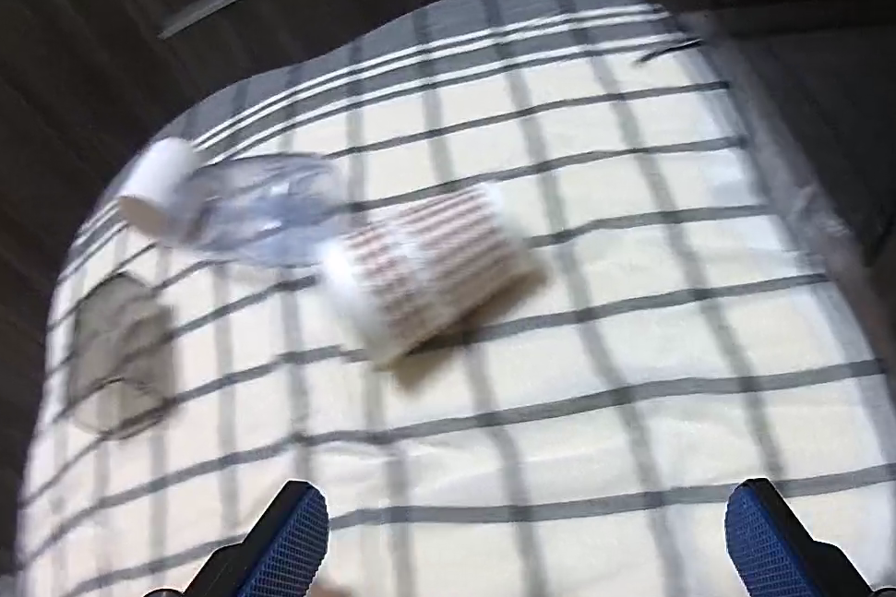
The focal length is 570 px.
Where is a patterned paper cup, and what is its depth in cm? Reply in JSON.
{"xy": [417, 268], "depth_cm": 25.1}
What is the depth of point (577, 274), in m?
0.296
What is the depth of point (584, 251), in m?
0.300
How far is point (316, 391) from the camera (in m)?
0.299
